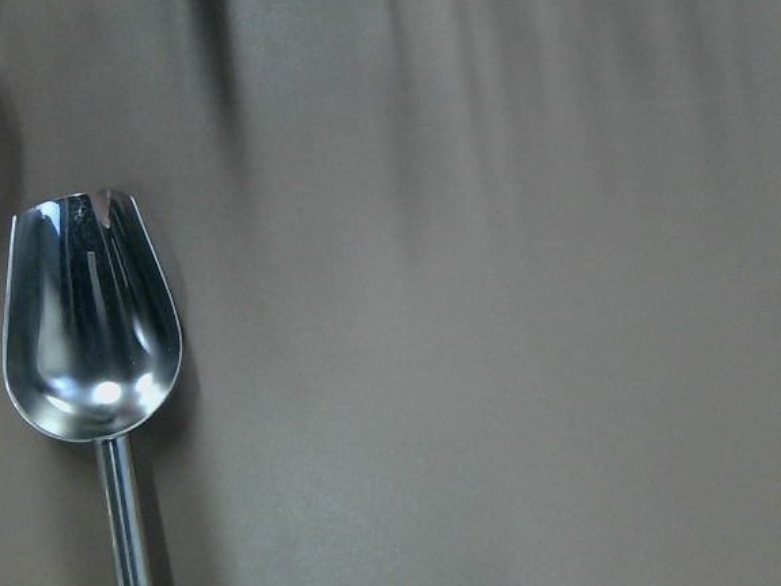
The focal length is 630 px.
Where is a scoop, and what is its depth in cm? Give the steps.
Pixel: (91, 329)
Endpoints: (12, 402), (162, 402)
Size in pixels = 162 - 12 = 150 px
True size ≈ 8.0 cm
Depth = focal length × true size / size in pixels = 630 × 8.0 / 150 = 33.6 cm
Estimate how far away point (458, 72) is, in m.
0.409
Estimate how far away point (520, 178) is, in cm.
41.2
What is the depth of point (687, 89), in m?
0.423
